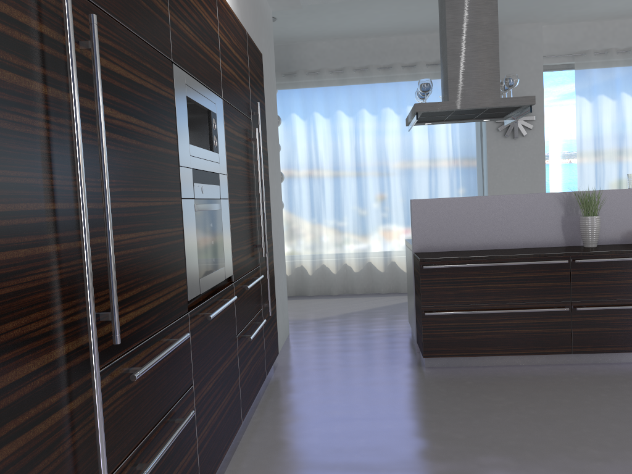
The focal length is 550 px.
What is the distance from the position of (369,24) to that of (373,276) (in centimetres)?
330

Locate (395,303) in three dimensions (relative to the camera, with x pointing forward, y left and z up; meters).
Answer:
(6.88, -1.00, -0.83)

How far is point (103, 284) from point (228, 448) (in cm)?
155

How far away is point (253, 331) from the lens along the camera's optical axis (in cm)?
350

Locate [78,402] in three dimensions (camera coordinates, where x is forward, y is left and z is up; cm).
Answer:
(135, 58, -41)

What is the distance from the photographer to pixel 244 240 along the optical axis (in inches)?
131

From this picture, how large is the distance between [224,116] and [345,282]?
495 cm

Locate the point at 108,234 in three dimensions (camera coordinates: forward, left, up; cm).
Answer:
(145, 55, 1)

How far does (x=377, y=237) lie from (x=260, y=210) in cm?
401

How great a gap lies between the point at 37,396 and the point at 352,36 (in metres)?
6.91

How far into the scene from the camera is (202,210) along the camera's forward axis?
2425 millimetres

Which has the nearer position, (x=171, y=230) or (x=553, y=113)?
(x=171, y=230)

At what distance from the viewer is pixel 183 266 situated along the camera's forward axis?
2.18 metres

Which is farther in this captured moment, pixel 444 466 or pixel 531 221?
pixel 531 221

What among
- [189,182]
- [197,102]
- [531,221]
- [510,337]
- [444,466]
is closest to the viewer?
[189,182]

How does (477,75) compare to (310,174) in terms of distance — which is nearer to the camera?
(477,75)

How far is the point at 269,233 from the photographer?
14.0ft

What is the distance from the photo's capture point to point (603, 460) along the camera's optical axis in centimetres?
265

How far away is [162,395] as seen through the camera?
1901mm

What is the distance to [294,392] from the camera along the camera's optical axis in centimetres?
382

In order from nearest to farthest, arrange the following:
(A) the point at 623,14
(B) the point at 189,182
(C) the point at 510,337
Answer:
(B) the point at 189,182 → (C) the point at 510,337 → (A) the point at 623,14

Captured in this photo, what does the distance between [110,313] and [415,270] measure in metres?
3.33

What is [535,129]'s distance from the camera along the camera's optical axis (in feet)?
23.7
